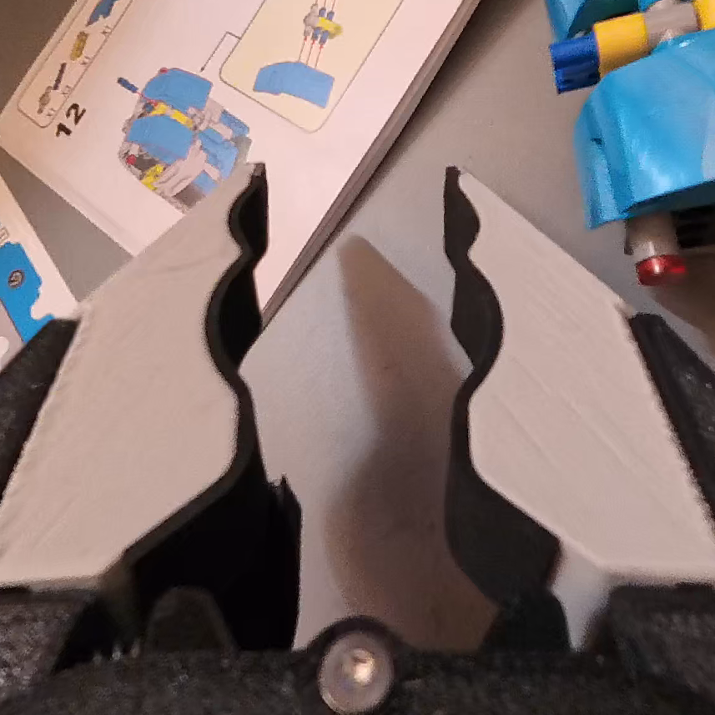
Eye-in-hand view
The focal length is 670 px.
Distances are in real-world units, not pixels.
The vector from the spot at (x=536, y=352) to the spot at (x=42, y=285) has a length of 16 centimeters.
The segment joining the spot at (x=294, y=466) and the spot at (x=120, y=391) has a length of 8 centimeters.
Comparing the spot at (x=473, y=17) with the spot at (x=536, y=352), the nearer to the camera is the spot at (x=536, y=352).
